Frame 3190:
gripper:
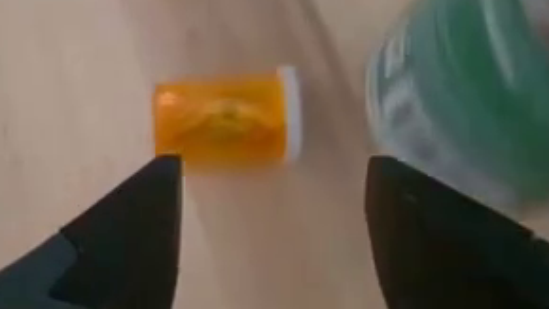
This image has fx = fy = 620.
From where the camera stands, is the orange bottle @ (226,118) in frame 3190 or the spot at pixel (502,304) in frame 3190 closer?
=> It's the spot at pixel (502,304) in frame 3190.
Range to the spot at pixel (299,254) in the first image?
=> 0.303 m or so.
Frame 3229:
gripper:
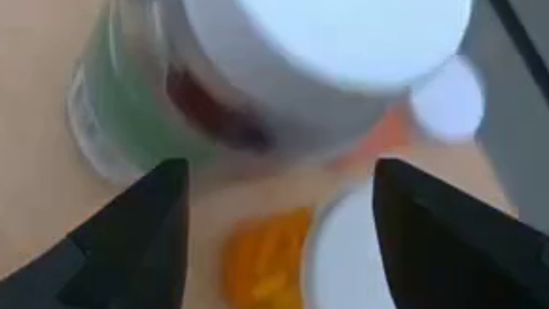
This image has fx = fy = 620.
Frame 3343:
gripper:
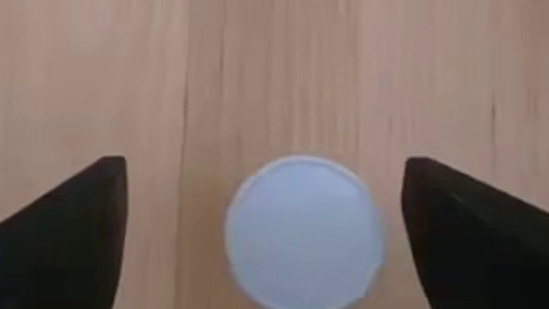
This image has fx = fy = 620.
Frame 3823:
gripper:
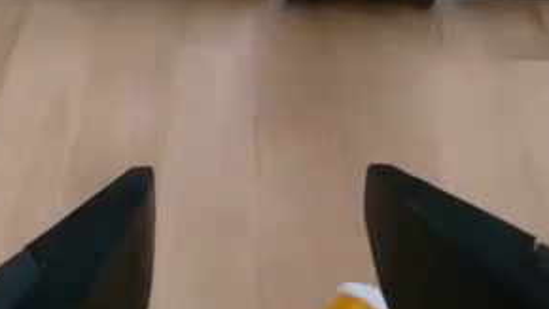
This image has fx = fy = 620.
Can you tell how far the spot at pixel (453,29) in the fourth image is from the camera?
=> 0.394 m from the camera.
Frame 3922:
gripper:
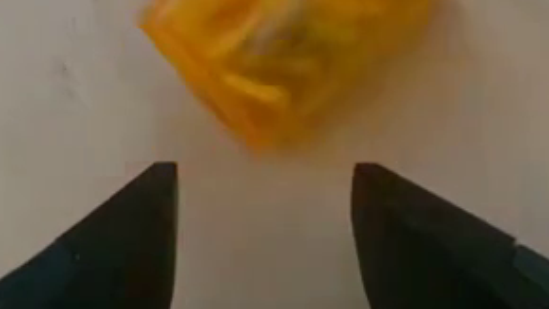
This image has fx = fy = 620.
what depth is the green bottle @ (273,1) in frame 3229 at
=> Its depth is about 0.090 m.
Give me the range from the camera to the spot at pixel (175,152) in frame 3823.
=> It's 0.314 m away.
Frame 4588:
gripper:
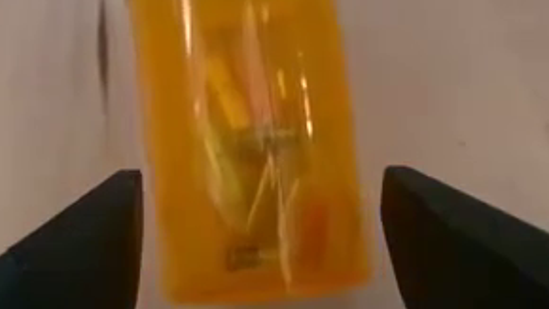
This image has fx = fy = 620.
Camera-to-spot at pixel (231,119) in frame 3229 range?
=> It's roughly 0.109 m from the lens.
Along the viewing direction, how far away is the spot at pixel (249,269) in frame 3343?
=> About 0.099 m.
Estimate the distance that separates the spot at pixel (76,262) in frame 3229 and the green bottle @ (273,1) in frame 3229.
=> I get 0.047 m.
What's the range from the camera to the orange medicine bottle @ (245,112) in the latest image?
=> Close to 0.093 m.
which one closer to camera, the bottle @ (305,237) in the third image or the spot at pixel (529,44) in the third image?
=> The bottle @ (305,237) in the third image is closer to the camera.
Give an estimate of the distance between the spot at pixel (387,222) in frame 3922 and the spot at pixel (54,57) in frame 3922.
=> Approximately 0.100 m.
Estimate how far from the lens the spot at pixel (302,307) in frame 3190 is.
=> Close to 0.298 m.
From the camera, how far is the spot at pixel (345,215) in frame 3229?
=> 0.149 m from the camera.
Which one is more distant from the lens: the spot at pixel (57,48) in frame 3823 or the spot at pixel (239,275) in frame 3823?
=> The spot at pixel (57,48) in frame 3823, it's more distant.
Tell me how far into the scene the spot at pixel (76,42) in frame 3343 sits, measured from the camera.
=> That's 0.159 m.
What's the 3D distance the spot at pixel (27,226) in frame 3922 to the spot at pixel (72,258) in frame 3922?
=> About 0.074 m, straight-line.
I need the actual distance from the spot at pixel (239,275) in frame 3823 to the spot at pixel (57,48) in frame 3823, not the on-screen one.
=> Around 0.177 m, point to point.
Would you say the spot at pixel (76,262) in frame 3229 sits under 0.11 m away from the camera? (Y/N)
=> Y.
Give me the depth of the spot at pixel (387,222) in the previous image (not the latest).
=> About 0.093 m from the camera.
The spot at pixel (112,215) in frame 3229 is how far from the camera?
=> Maybe 0.082 m.
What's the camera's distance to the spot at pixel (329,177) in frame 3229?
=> The camera is 0.226 m from the spot at pixel (329,177) in frame 3229.
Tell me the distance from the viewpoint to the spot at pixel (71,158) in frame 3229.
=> Roughly 0.183 m from the viewpoint.
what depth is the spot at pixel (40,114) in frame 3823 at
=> I'd say 0.319 m.
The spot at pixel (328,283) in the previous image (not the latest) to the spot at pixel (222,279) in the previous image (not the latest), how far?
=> Estimated: 0.022 m.
